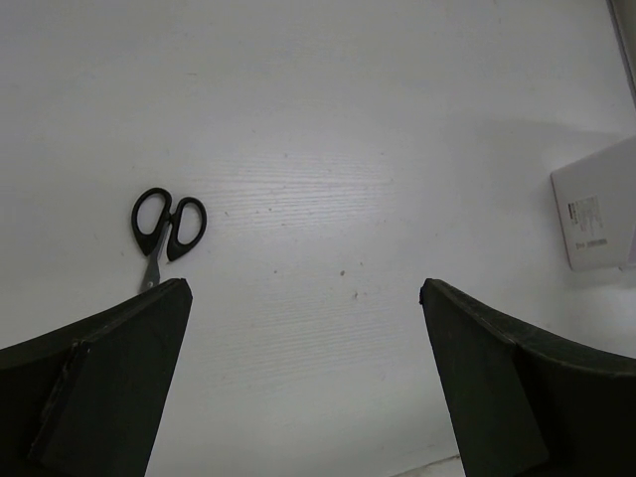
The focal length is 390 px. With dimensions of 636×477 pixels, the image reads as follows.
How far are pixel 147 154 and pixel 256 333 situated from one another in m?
0.196

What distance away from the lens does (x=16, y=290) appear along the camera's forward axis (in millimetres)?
307

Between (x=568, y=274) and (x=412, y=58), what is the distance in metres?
0.351

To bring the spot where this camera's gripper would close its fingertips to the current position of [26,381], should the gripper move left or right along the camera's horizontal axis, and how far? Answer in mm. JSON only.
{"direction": "left", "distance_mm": 46}

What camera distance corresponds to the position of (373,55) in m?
0.470

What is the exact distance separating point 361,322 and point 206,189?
204mm

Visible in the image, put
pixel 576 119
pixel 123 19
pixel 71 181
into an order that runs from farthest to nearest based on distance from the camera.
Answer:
pixel 576 119, pixel 123 19, pixel 71 181

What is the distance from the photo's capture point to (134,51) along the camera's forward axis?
14.72 inches

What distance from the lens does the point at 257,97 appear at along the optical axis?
1.340 ft

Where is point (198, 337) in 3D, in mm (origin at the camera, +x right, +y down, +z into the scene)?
(-110, 83, 347)

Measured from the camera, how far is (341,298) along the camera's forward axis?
0.399 metres

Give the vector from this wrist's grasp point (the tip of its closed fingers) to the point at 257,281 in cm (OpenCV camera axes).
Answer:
(-5.5, 2.0, 22.4)

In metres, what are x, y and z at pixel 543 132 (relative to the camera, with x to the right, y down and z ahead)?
(0.315, -0.158, 0.547)

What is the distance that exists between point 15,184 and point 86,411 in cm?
32.2

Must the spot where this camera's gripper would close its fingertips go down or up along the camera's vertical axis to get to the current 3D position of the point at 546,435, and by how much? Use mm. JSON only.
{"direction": "down", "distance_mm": 18}

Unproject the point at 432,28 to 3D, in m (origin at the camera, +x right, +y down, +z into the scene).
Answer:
(0.149, -0.287, 0.512)

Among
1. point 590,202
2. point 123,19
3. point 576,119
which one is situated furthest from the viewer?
point 576,119

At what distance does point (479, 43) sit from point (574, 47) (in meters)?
0.196

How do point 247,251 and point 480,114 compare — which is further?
point 480,114

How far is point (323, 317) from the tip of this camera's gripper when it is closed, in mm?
246

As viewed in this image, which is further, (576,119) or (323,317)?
(576,119)

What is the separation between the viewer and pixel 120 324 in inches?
3.91

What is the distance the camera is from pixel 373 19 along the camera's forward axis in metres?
0.481

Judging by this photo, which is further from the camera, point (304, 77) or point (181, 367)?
point (304, 77)

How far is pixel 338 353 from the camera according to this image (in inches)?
15.25

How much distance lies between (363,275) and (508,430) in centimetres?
32.9

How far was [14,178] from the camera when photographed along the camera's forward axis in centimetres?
32.1
